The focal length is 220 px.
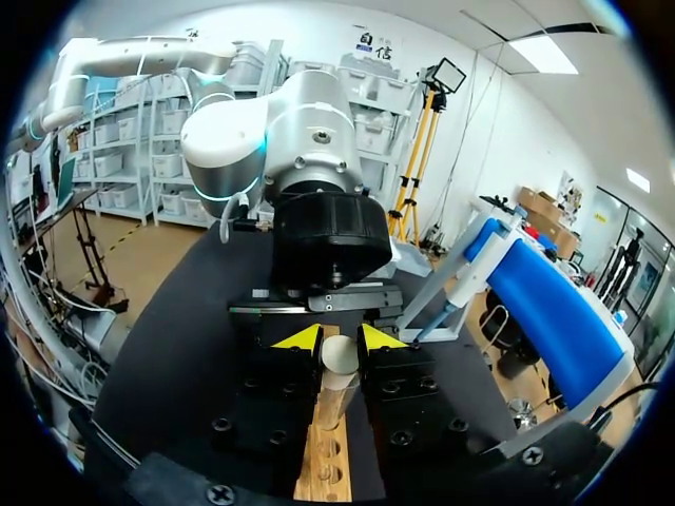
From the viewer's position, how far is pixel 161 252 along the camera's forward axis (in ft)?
4.842

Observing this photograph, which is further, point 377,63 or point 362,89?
point 377,63

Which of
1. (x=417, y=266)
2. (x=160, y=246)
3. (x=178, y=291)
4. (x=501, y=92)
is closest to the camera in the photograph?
(x=178, y=291)

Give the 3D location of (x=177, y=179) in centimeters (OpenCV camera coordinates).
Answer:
(-152.7, -62.2, 158.6)

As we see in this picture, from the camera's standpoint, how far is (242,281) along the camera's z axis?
0.440 meters

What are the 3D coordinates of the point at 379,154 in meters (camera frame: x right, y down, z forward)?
(0.289, -0.721, 1.620)

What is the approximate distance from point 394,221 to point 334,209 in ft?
5.720

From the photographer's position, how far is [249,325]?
35.1cm

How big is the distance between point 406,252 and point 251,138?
0.555m

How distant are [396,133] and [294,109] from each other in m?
2.017

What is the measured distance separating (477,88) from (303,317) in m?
2.893

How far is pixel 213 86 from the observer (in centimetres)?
29.9

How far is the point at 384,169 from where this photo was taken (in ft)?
6.987

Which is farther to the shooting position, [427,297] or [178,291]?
[178,291]

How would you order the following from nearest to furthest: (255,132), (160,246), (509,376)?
(255,132), (509,376), (160,246)

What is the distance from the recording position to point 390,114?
4.468 ft

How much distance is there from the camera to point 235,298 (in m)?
0.394

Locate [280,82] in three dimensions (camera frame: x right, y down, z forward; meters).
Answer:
(-0.540, -1.425, 1.495)

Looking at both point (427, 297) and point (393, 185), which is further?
point (393, 185)

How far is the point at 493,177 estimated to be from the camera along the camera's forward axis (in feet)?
7.555

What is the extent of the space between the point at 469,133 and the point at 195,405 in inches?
114.69

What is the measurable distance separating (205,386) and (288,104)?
0.378 m

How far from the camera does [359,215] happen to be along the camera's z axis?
10.7cm
